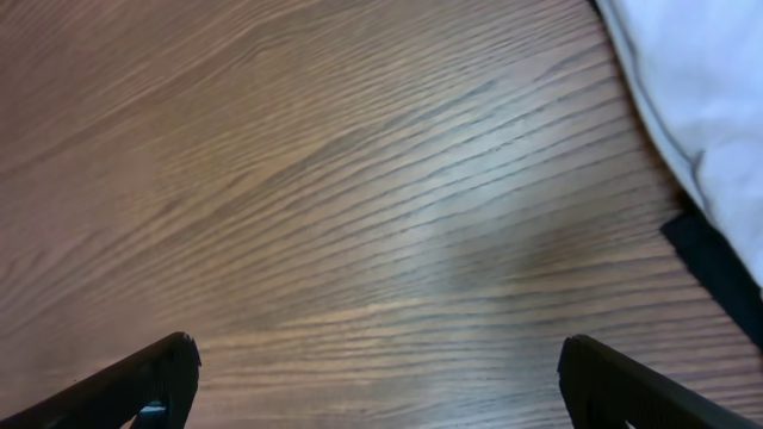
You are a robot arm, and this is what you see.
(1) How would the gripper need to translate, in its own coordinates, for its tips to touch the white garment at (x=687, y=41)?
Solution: The move is 13.6 centimetres right, 7.0 centimetres up and 11.4 centimetres forward.
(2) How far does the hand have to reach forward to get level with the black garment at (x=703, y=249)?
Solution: I'd say 9.8 centimetres.
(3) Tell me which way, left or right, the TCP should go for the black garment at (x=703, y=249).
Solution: It's right for the black garment at (x=703, y=249).
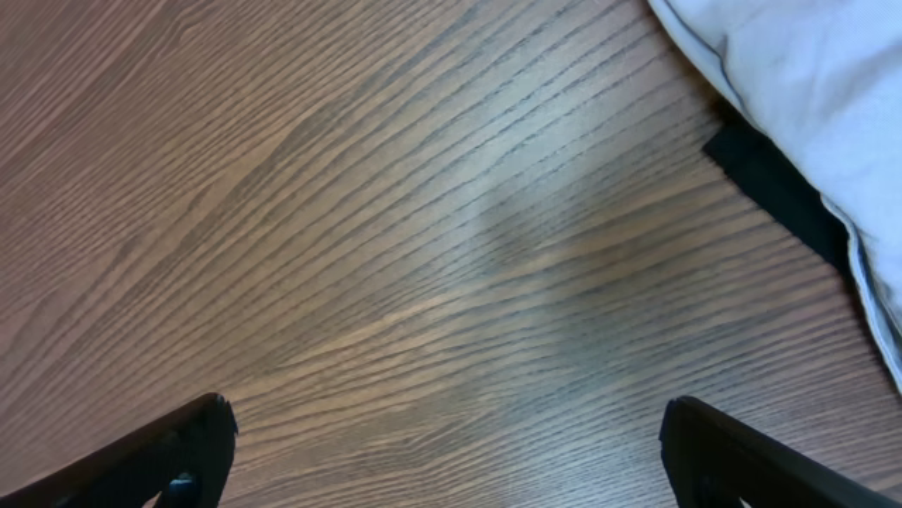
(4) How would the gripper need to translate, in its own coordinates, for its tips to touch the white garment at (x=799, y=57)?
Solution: The move is 12.0 centimetres right, 6.7 centimetres up and 9.7 centimetres forward.
